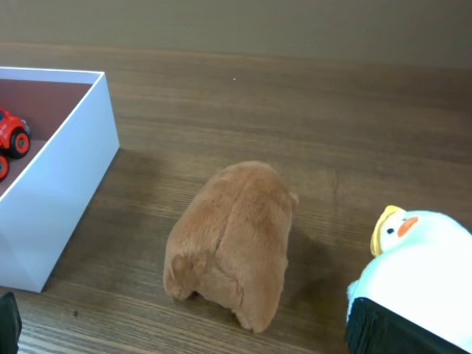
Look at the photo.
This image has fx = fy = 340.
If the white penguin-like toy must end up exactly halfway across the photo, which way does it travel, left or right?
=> left
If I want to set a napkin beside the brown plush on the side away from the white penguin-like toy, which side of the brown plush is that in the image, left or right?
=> left
